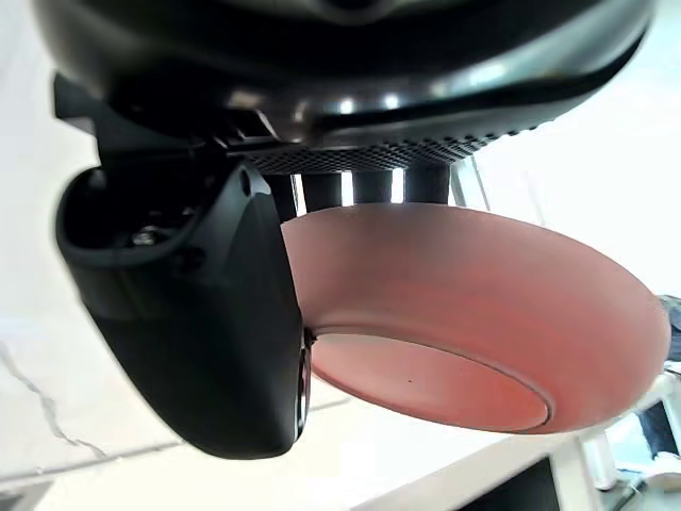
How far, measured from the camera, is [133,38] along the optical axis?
4.2cm

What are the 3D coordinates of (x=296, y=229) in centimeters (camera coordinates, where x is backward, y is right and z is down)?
(-10.2, -1.6, -1.0)

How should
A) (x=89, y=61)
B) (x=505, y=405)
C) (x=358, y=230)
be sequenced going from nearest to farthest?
(x=89, y=61) → (x=358, y=230) → (x=505, y=405)

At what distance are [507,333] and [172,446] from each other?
799 mm

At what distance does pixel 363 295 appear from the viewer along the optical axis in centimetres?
8.4

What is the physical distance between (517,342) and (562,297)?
1.6cm

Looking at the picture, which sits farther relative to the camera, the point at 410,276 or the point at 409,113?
the point at 410,276

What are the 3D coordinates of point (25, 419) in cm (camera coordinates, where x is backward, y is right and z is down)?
(-55.1, -56.6, 28.0)

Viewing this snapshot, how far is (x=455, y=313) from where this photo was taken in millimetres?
76

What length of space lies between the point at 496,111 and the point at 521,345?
53mm

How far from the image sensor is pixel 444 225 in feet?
0.274

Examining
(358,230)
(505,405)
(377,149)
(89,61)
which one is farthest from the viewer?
(505,405)

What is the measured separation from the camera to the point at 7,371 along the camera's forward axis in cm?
55.7

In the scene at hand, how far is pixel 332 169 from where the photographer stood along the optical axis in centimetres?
8.2

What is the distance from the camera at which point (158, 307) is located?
4.6 cm

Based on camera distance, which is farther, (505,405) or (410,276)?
(505,405)

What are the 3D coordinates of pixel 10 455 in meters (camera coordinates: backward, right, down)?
(-0.525, -0.573, 0.330)

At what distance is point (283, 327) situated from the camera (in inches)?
2.68

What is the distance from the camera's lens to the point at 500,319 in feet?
0.249

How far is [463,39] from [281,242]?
0.154 ft

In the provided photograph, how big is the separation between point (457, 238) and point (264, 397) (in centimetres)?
5.7

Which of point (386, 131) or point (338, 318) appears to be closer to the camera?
point (386, 131)

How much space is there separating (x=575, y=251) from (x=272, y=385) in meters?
0.078
